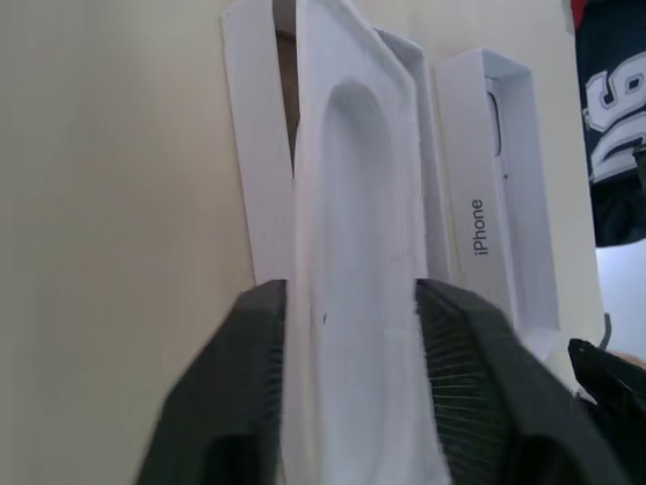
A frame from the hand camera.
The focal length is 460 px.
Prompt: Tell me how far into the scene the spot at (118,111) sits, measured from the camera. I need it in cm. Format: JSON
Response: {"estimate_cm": 11.9}

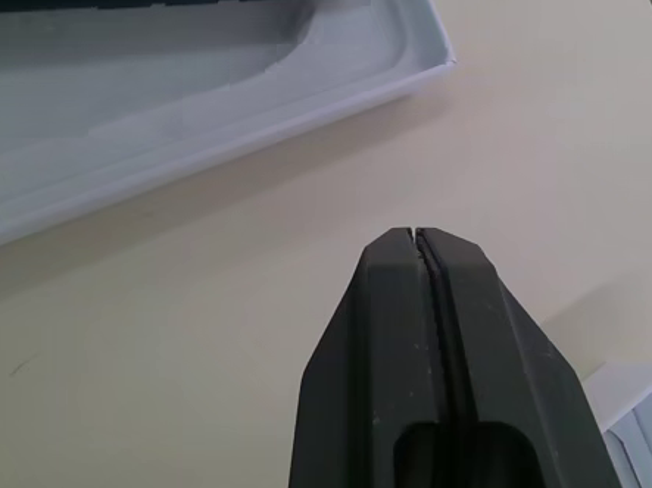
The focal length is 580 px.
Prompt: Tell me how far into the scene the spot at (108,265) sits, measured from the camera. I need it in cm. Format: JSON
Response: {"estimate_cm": 13.2}

